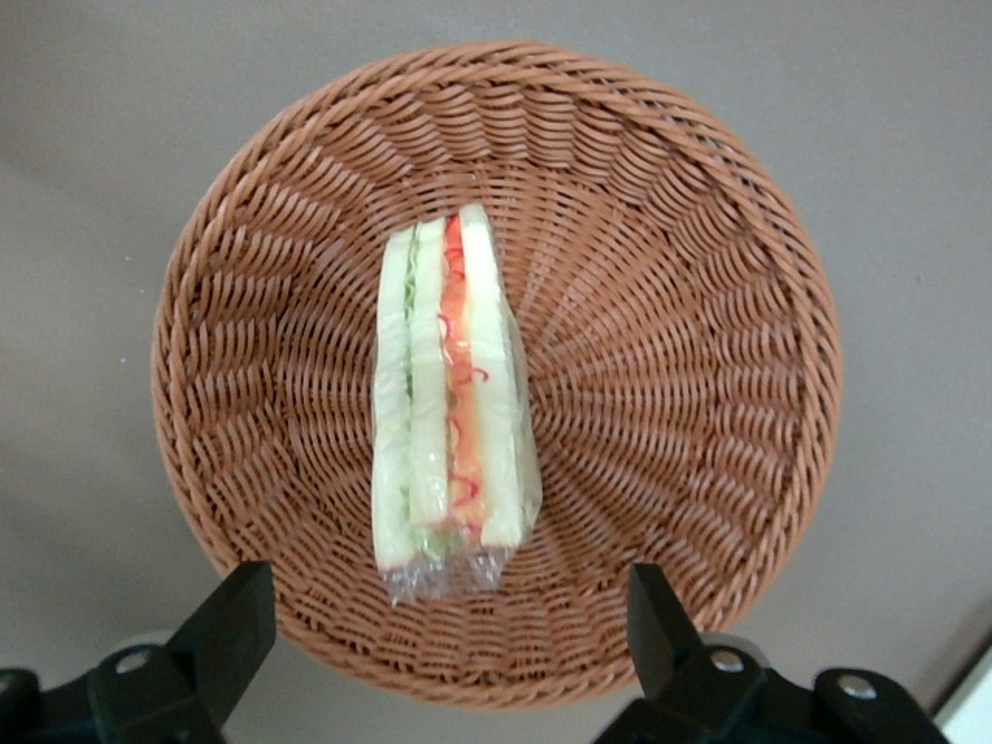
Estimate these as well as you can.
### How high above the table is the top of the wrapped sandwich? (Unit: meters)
0.130m

